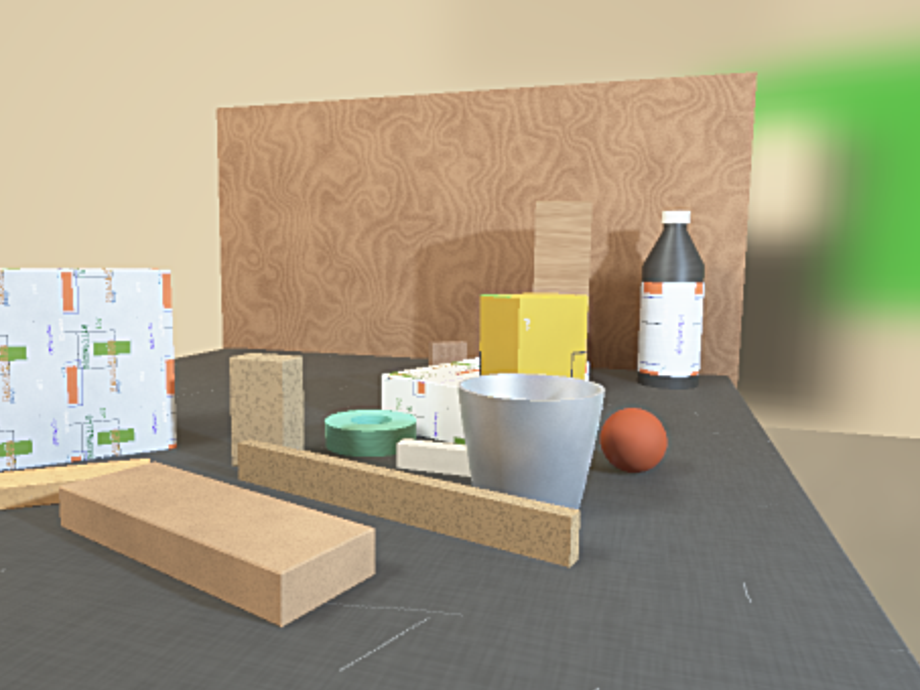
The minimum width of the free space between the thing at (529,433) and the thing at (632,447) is 4.2 centimetres.
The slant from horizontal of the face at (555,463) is 80 degrees.
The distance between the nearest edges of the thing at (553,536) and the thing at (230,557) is 5.0 centimetres.
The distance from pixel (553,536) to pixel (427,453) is 14.9 centimetres.
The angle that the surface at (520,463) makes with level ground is 80 degrees.
